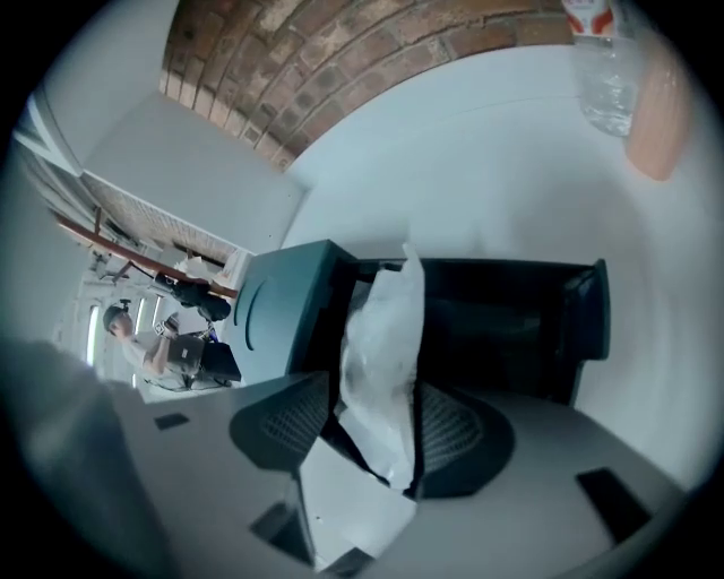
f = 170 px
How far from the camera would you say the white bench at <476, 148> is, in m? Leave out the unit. 0.133
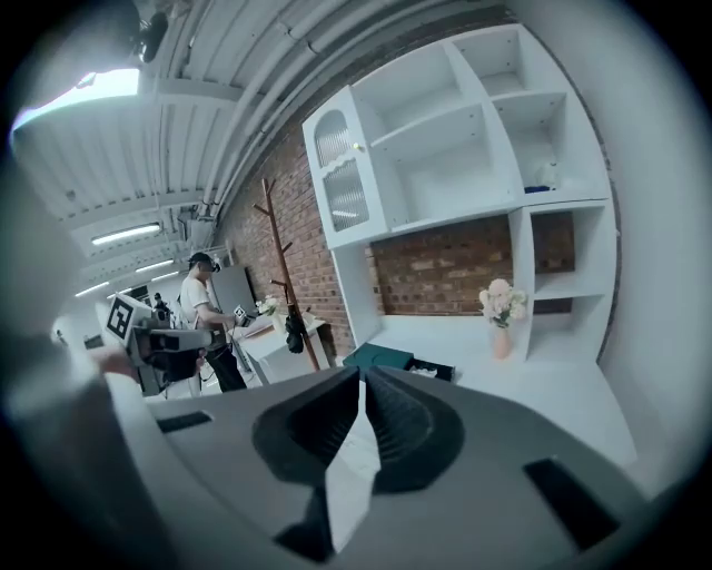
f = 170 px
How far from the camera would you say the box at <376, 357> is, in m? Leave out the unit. 0.615
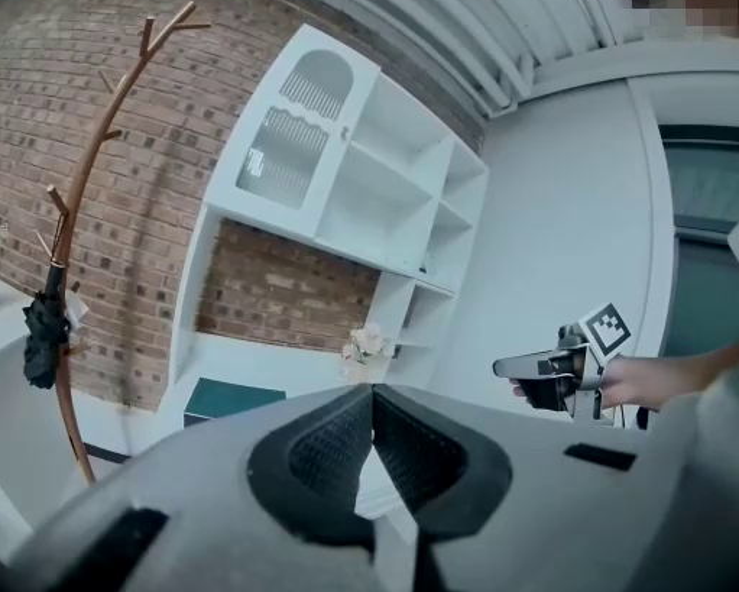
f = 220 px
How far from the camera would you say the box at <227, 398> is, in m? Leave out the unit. 0.465
